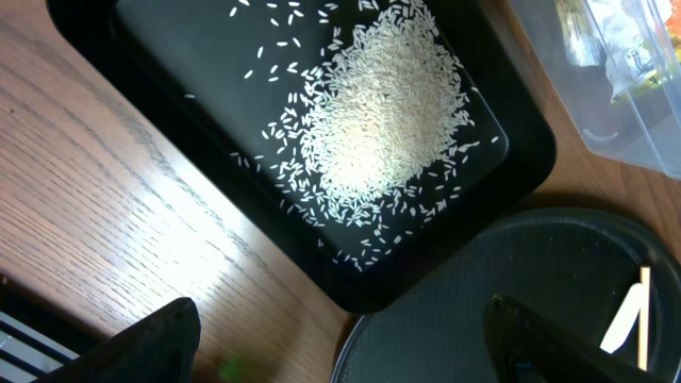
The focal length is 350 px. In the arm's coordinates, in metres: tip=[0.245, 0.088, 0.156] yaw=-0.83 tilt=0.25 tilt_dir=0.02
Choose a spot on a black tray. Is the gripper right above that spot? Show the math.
Black tray: at (164, 47)
Spot straight below the gripper: (306, 177)
Gap right in the image ≈ -0.088 m
Gap up in the image ≈ 0.087 m
Image right, in the arm's axes = (cos(yaw), sin(yaw)) = (cos(-0.83), sin(-0.83)) = (0.675, -0.738)
Image up, in the arm's axes = (-sin(yaw), cos(yaw)) = (0.738, 0.675)
Move = gap right × image right + gap up × image up = -0.088 × (0.675, -0.738) + 0.087 × (0.738, 0.675) = (0.005, 0.124) m
Goal = tip + move = (0.245, 0.088) + (0.005, 0.124) = (0.250, 0.212) m
Length of the move = √(0.005² + 0.124²) = 0.124 m
Lined up (within 0.02 m)? 0.124 ≥ 0.02, so no
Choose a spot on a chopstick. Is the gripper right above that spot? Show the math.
Chopstick: at (644, 314)
Spot straight below the gripper: (306, 177)
Gap right in the image ≈ 0.322 m
Gap up in the image ≈ -0.143 m
Image right, in the arm's axes = (cos(yaw), sin(yaw)) = (cos(-0.83), sin(-0.83)) = (0.675, -0.738)
Image up, in the arm's axes = (-sin(yaw), cos(yaw)) = (0.738, 0.675)
Move = gap right × image right + gap up × image up = 0.322 × (0.675, -0.738) + (-0.143) × (0.738, 0.675) = (0.112, -0.334) m
Goal = tip + move = (0.245, 0.088) + (0.112, -0.334) = (0.357, -0.246) m
Length of the move = √(0.112² + (-0.334)²) = 0.352 m
Lined up (within 0.02 m)? 0.352 ≥ 0.02, so no
